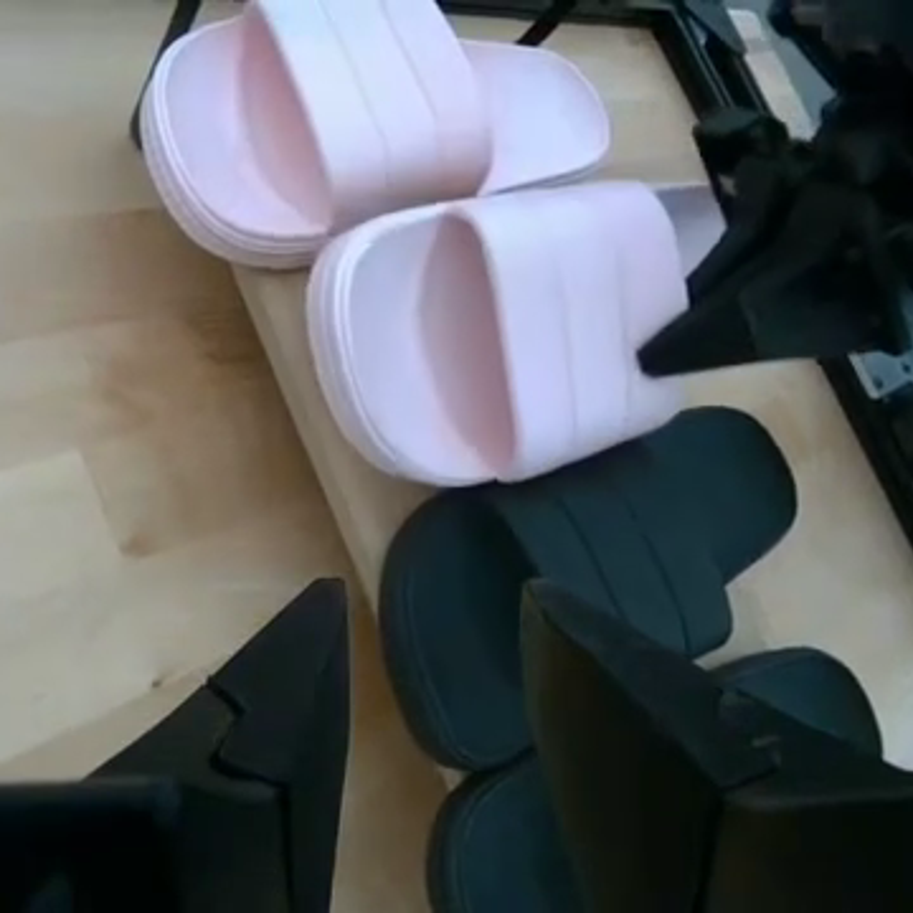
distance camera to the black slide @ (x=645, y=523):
12 inches.
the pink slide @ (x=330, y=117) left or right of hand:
Left.
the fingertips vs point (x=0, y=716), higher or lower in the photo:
Higher.
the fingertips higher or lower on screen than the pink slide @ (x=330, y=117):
Lower.
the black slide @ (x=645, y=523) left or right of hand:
Right.
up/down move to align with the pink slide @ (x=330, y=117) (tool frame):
Up: 3 inches.
